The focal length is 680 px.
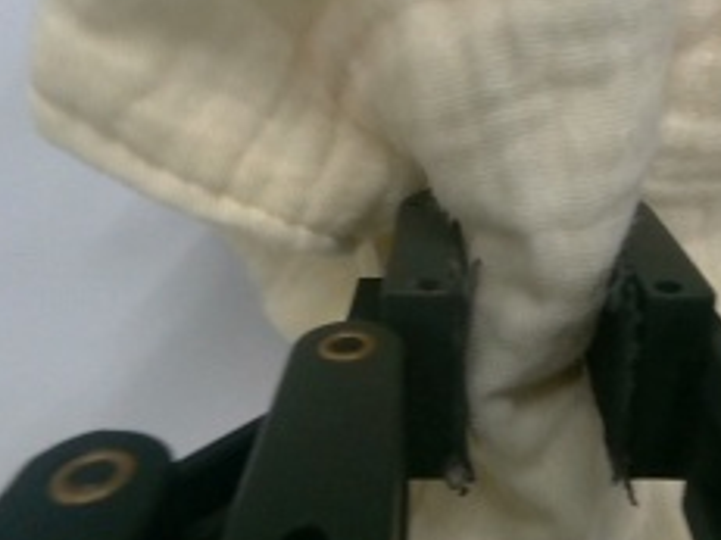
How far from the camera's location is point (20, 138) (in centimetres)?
14.5

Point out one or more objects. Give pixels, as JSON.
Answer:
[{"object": "cream cloth", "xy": [516, 92]}]

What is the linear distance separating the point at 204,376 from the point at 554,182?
75 millimetres

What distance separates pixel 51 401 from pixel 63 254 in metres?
0.03

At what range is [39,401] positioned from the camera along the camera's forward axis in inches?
5.10

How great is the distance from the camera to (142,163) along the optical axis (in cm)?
10.2

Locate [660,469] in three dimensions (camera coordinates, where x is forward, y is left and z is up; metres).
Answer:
(0.082, -0.038, -0.026)

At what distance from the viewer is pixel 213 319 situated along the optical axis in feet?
0.43

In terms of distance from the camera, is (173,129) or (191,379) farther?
(191,379)

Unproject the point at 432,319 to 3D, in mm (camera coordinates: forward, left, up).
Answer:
(79, -9, -6)

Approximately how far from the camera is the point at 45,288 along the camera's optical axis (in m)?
0.14

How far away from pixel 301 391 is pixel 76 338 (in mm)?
77

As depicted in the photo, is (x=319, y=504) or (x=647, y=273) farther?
(x=647, y=273)

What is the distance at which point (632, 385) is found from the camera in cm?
7.8

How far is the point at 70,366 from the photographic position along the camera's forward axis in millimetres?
131

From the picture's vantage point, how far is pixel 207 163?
0.332 feet

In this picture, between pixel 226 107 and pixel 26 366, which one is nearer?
pixel 226 107
